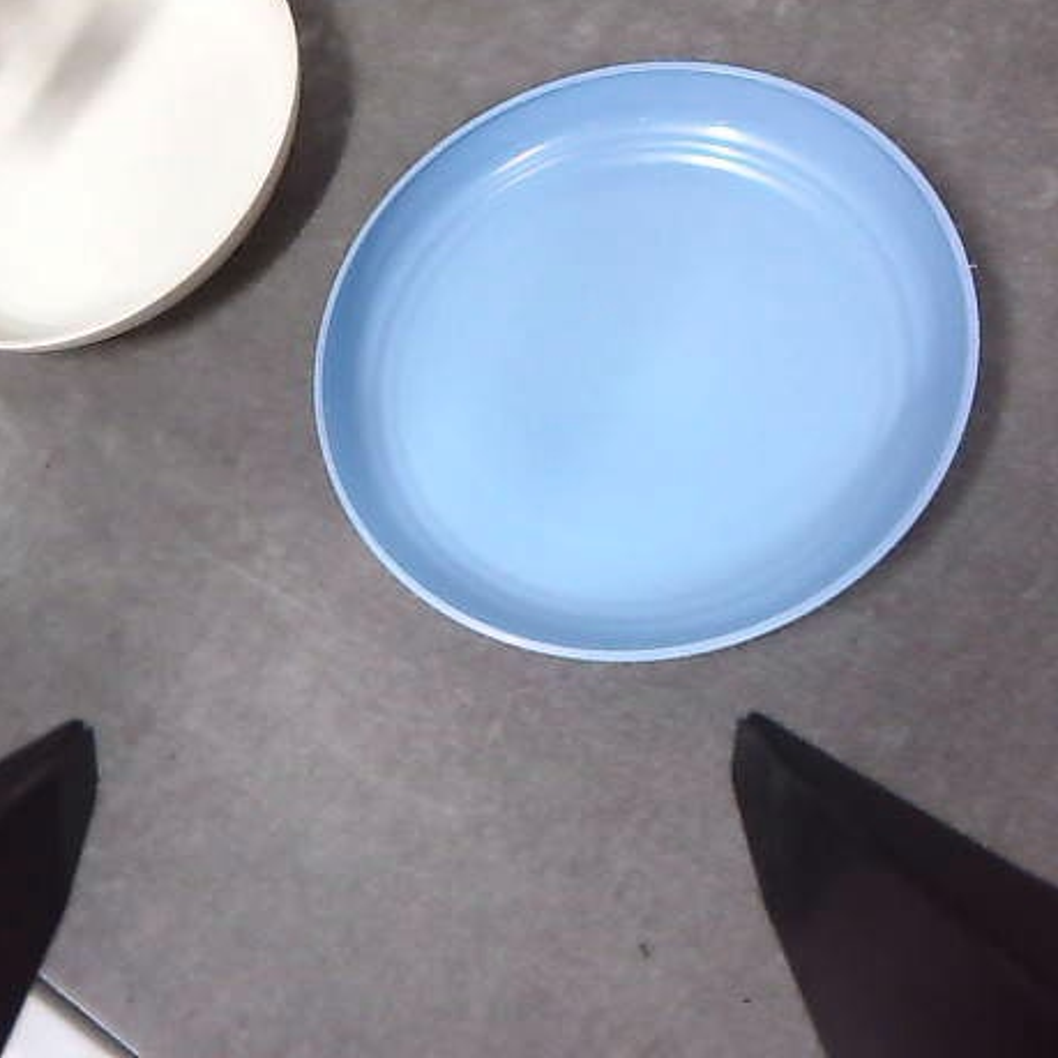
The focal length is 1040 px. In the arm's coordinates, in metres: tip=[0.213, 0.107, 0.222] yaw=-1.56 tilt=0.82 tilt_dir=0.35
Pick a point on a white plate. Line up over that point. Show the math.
White plate: at (51, 203)
Spot straight below the gripper: (644, 856)
Error right in the picture ≈ -0.216 m
Error up in the picture ≈ 0.254 m
Picture right, in the arm's axes = (cos(yaw), sin(yaw)) = (cos(-1.56), sin(-1.56)) = (0.011, -1.000)
Picture up, in the arm's axes = (-sin(yaw), cos(yaw)) = (1.000, 0.011)
Move = error right × picture right + error up × picture up = -0.216 × (0.011, -1.000) + 0.254 × (1.000, 0.011) = (0.252, 0.219) m
Goal = tip + move = (0.213, 0.107) + (0.252, 0.219) = (0.465, 0.326) m
Length of the move = √(0.252² + 0.219²) = 0.334 m
Already lined up (within 0.02 m)? 0.334 ≥ 0.02, so no
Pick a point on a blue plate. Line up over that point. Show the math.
Blue plate: at (644, 365)
Spot straight below the gripper: (644, 856)
Error right in the picture ≈ 0.014 m
Error up in the picture ≈ 0.150 m
Picture right, in the arm's axes = (cos(yaw), sin(yaw)) = (cos(-1.56), sin(-1.56)) = (0.011, -1.000)
Picture up, in the arm's axes = (-sin(yaw), cos(yaw)) = (1.000, 0.011)
Move = error right × picture right + error up × picture up = 0.014 × (0.011, -1.000) + 0.150 × (1.000, 0.011) = (0.150, -0.012) m
Goal = tip + move = (0.213, 0.107) + (0.150, -0.012) = (0.363, 0.095) m
Length of the move = √(0.150² + (-0.012)²) = 0.150 m
Already lined up (within 0.02 m)? 0.150 ≥ 0.02, so no
